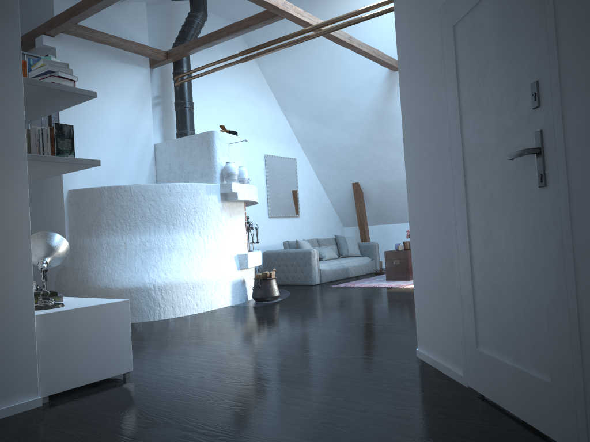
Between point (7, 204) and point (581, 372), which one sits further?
point (7, 204)

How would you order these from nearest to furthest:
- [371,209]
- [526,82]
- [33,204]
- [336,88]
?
[526,82] < [33,204] < [336,88] < [371,209]

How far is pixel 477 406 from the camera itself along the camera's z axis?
2.42 m

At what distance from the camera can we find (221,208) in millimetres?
6702

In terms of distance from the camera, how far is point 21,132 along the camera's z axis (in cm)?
287

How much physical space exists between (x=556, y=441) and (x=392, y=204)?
349 inches

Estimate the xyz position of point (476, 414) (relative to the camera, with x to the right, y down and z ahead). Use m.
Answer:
(0.82, 0.88, 2.32)

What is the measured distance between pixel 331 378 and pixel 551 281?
1507mm

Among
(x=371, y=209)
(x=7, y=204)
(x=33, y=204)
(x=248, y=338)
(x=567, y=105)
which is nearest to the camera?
(x=567, y=105)

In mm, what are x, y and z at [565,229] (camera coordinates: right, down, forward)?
(960, 32, 1814)

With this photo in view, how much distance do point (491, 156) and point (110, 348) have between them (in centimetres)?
252

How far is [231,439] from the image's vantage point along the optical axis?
7.23ft

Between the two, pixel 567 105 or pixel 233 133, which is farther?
pixel 233 133

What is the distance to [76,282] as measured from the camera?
19.8 feet

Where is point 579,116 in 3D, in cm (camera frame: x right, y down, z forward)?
(95, -35, 171)

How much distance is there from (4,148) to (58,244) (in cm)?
71

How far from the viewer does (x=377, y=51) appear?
308 inches

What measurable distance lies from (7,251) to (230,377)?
1.48 m

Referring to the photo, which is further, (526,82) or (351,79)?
(351,79)

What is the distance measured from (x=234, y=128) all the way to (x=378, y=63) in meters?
2.73

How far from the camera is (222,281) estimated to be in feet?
21.3

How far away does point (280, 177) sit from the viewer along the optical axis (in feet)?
32.7

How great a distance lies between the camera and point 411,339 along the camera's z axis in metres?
3.94
